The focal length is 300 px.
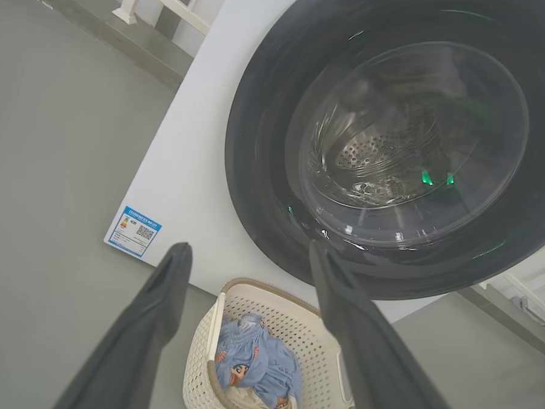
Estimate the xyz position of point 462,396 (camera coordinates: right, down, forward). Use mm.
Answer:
(600, 608, 970)

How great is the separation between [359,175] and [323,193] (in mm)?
61

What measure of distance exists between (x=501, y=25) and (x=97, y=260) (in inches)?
25.55

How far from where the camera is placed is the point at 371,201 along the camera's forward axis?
0.493 metres

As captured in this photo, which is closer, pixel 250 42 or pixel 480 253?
pixel 250 42

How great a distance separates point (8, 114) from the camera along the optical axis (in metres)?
0.591

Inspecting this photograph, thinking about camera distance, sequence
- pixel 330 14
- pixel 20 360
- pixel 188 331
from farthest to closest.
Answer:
pixel 188 331
pixel 20 360
pixel 330 14

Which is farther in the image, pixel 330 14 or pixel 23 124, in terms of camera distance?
pixel 23 124

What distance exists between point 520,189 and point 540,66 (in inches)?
6.52

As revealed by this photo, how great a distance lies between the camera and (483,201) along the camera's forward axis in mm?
439

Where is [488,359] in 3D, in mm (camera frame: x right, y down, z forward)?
(879, 632, 1250)

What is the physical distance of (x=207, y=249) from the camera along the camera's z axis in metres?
0.524

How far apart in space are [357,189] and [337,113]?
0.138 m

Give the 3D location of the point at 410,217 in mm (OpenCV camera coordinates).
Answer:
(220, 21, 491)

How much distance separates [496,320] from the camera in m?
1.567

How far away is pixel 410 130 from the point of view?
418 millimetres

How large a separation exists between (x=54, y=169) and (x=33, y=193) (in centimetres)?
7.8

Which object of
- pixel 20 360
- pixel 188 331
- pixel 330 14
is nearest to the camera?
pixel 330 14

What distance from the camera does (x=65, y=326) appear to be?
433 millimetres

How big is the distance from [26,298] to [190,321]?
26.4 cm

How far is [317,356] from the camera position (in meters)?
0.600

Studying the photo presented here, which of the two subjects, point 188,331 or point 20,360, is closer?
point 20,360

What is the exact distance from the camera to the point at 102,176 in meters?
0.643
